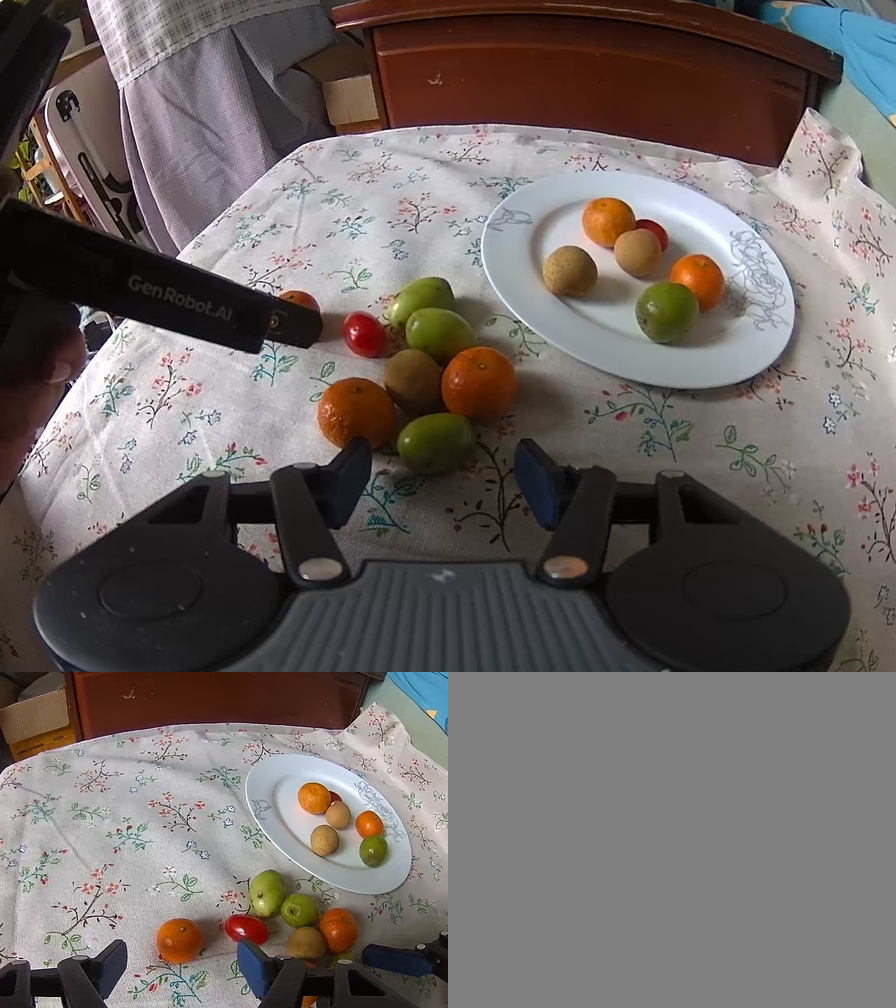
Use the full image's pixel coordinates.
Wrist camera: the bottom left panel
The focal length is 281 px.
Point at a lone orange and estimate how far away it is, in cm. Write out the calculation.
Position in the image: (179, 939)
Edges: (155, 940), (204, 940)
Span in pixels = 204 - 155 = 49 px
True span: about 3.1 cm
Distance from the camera = focal length * true span / span in pixels = 281 * 3.1 / 49 = 17.8 cm
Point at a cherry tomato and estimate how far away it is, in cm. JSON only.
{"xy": [246, 928], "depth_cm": 18.3}
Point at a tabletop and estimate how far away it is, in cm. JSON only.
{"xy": [93, 828], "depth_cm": 24.9}
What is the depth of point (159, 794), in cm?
27.7
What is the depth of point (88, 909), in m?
0.201
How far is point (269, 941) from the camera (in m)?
0.190
